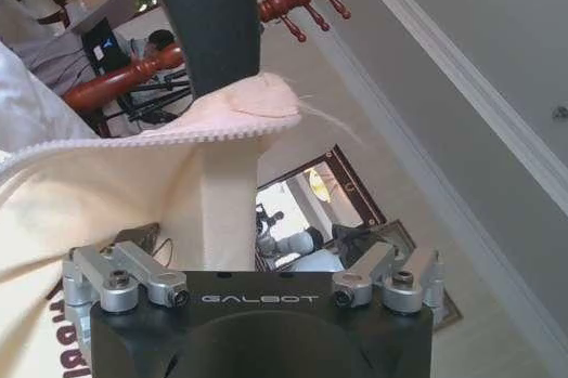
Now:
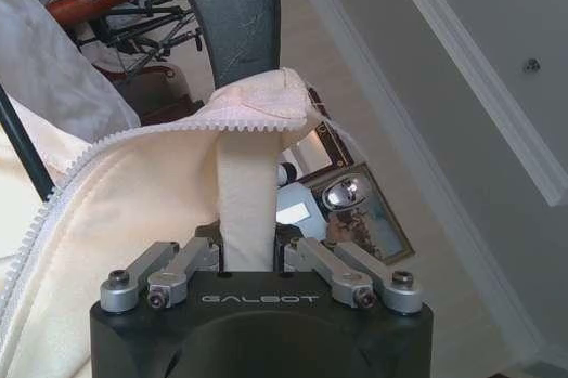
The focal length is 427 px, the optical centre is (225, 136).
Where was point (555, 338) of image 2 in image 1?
out of view
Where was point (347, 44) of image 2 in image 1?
[368, 101]
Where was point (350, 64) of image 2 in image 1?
[374, 120]
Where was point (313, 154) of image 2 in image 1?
[345, 212]
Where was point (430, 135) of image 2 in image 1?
[465, 188]
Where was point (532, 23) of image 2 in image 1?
[555, 71]
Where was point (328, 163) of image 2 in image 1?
[360, 221]
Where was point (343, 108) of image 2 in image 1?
[370, 165]
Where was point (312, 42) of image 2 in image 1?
[333, 101]
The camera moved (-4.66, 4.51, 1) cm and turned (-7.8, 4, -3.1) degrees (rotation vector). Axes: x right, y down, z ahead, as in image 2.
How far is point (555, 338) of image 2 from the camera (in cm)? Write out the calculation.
In image 1: out of view, so can't triangulate
Depth ≈ 290.7 cm
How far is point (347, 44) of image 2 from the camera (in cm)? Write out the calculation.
In image 1: (368, 101)
Lens distortion: small
Corrected for the turn = (368, 101) rotated by (7.8, -4, 3.1) degrees = (341, 50)
Shift in x = 341 - 347 = -6 px, too small to triangulate
Depth ≈ 383.5 cm
